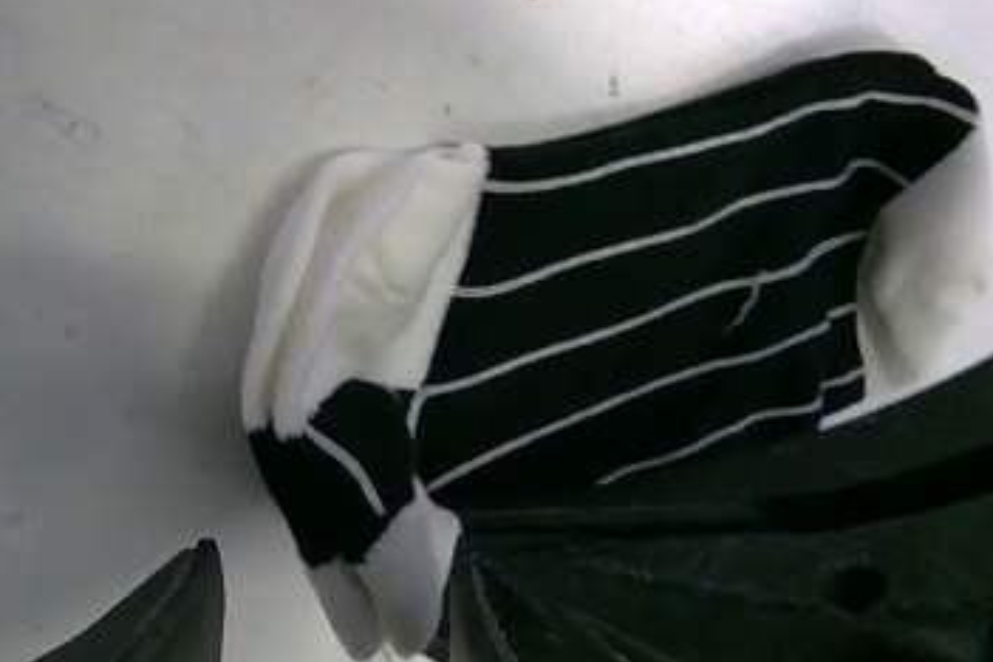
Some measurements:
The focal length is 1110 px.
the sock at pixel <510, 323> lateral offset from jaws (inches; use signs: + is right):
+1.1
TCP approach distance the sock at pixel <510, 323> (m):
0.056
